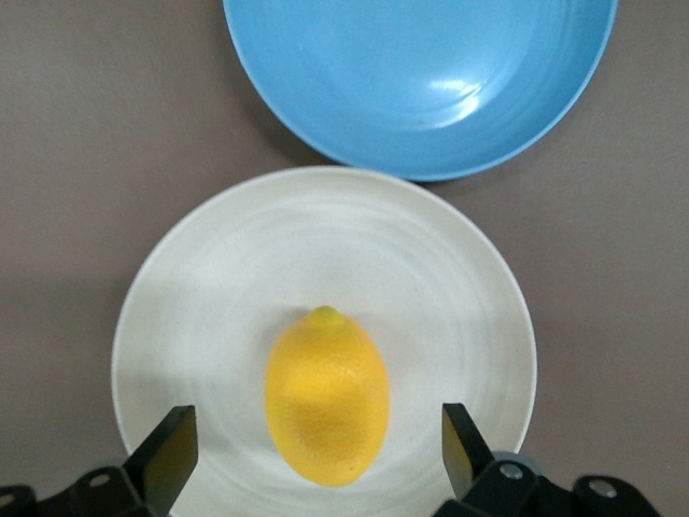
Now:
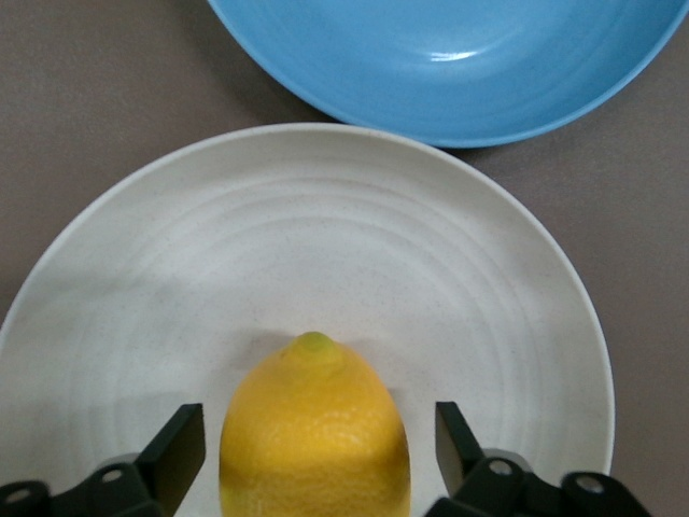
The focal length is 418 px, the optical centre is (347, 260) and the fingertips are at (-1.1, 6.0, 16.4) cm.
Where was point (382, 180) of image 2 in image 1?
[374, 202]
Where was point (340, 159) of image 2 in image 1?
[344, 189]
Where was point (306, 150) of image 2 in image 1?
[320, 183]
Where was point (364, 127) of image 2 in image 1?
[360, 169]
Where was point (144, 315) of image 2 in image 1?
[208, 296]
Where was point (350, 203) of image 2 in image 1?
[351, 217]
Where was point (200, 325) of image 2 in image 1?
[247, 303]
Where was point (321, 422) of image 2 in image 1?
[329, 359]
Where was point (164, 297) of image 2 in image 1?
[222, 284]
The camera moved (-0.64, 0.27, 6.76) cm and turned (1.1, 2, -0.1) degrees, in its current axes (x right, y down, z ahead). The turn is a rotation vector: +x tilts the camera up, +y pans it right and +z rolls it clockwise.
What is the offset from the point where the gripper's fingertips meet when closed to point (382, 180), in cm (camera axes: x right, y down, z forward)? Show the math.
Same point in image 1: (374, 202)
Lens distortion: small
With the camera's turn undone = (374, 202) rotated by (-1.1, -2, 0.1) degrees = (359, 210)
Disparity in y = 210 - 180 = 30 px
Pixels from centre = 210 - 260 = -50 px
Depth = (focal length · move down - pixels from centre · move ahead) / disparity = (418 · 0.27 - (-50) · 6.76) / 30 = (112.86 - (-338)) / 30 = 450.86 / 30 = 15.0 cm
Right of the camera = (x - centre x) · depth / focal length = (382 - 347) · 15.0 / 418 = 1.3 cm
Down from the camera = (y - centre y) · depth / focal length = (180 - 260) · 15.0 / 418 = -2.9 cm
Offset = (right, down, depth) - fingertips = (1.3, -2.9, 15.0) - (-1.1, 6.0, 16.4) = (2.4, -8.9, -1.4) cm
Between the fingers? no
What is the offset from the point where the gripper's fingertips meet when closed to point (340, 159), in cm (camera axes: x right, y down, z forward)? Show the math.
Same point in image 1: (344, 189)
Lens distortion: small
With the camera's turn undone = (344, 189) rotated by (-1.1, -2, 0.1) degrees = (330, 197)
Disparity in y = 197 - 159 = 38 px
Pixels from centre = 197 - 260 = -63 px
Depth = (focal length · move down - pixels from centre · move ahead) / disparity = (418 · 0.27 - (-63) · 6.76) / 38 = (112.86 - (-425.88)) / 38 = 538.74 / 38 = 14.2 cm
Right of the camera = (x - centre x) · depth / focal length = (340 - 347) · 14.2 / 418 = -0.2 cm
Down from the camera = (y - centre y) · depth / focal length = (159 - 260) · 14.2 / 418 = -3.4 cm
Offset = (right, down, depth) - fingertips = (-0.2, -3.4, 14.2) - (-1.1, 6.0, 16.4) = (0.9, -9.4, -2.2) cm
Between the fingers? no
